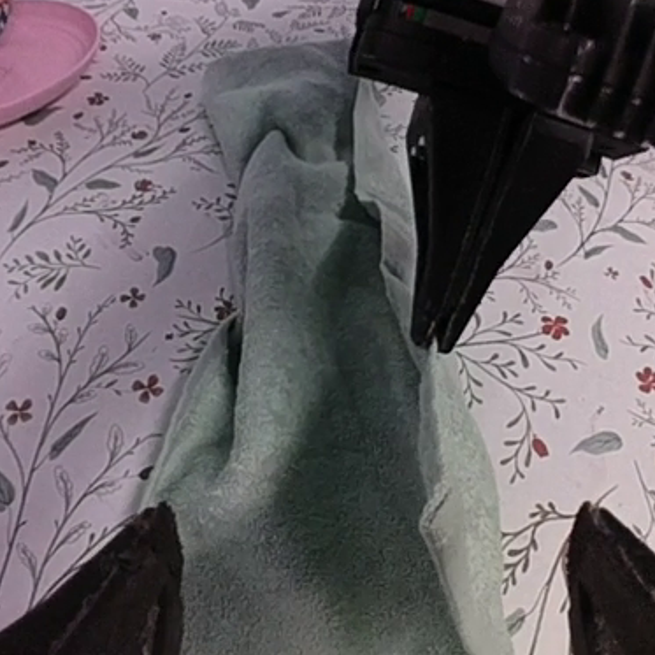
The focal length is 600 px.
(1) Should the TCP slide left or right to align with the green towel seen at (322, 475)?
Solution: For the green towel, it's left.
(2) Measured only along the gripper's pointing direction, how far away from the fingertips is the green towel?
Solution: 0.104 metres ahead.
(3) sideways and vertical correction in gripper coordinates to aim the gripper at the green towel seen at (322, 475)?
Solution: Shift 0.022 metres to the left and 0.098 metres down.
